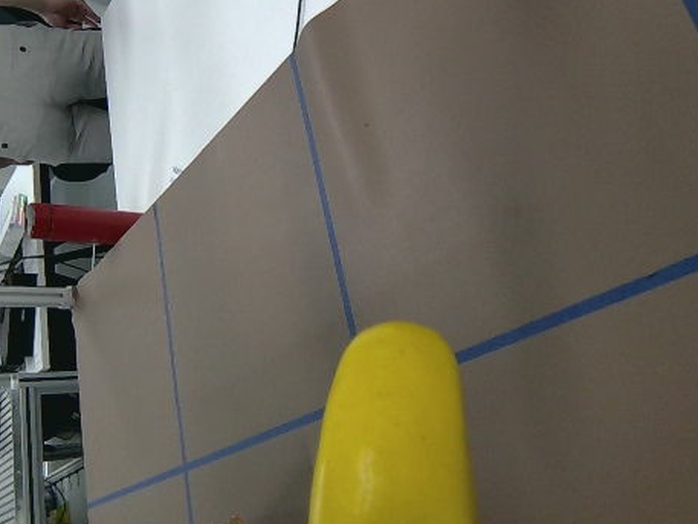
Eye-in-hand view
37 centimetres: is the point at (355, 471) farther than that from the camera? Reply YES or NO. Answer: NO.
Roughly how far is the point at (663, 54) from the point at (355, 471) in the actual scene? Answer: 41.3 centimetres.
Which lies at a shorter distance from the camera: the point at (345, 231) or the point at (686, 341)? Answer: The point at (686, 341).
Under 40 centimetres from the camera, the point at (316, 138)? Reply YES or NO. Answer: NO.
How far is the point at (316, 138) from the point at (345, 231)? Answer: 11.8 centimetres.
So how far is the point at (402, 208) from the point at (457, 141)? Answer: 8.6 centimetres.
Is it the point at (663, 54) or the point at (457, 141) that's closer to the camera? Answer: The point at (663, 54).
